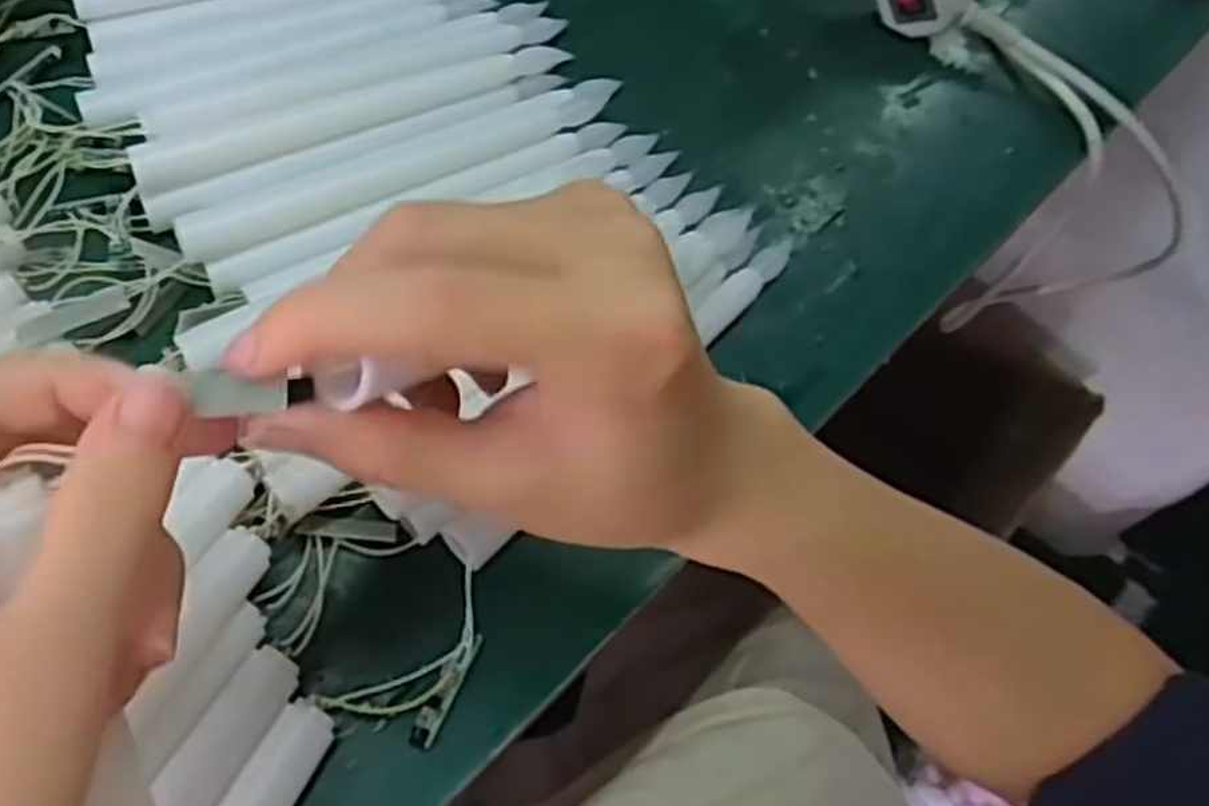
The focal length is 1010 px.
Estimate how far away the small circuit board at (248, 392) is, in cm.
18.9
